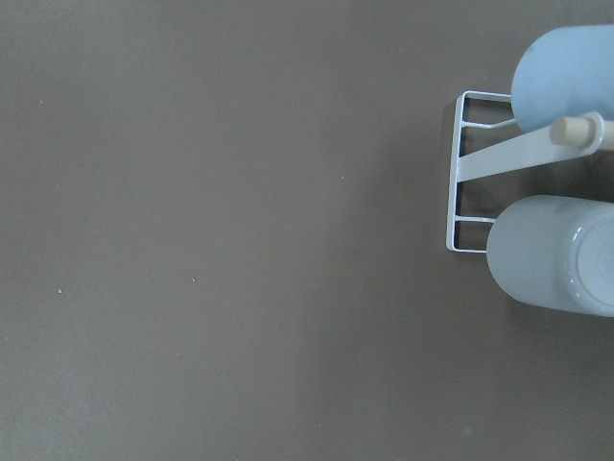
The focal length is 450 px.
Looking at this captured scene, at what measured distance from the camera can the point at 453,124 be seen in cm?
37.9

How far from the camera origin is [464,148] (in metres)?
0.38

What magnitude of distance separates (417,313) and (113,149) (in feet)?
0.95

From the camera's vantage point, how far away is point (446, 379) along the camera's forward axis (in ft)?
1.26

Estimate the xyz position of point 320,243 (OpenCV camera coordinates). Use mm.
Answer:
(11, 9, 377)

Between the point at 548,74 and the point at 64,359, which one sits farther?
the point at 64,359

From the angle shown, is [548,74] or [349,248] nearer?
[548,74]

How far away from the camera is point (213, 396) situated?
1.235 feet

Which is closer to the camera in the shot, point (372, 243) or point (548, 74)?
point (548, 74)

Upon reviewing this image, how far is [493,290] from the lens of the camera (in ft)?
1.26

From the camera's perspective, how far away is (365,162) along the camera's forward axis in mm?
377

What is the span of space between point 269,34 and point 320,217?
0.16 meters

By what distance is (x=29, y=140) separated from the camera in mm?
367

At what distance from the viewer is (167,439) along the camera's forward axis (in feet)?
1.23

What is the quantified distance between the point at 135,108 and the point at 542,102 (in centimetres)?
30.3

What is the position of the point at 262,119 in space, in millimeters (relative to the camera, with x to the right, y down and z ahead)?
(-38, -95, 373)

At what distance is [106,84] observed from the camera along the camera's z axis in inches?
14.50

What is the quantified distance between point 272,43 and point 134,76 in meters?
0.12

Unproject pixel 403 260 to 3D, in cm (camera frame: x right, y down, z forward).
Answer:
(8.2, 2.3, 38.0)

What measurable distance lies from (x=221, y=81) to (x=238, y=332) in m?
0.21

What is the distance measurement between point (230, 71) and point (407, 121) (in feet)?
0.50
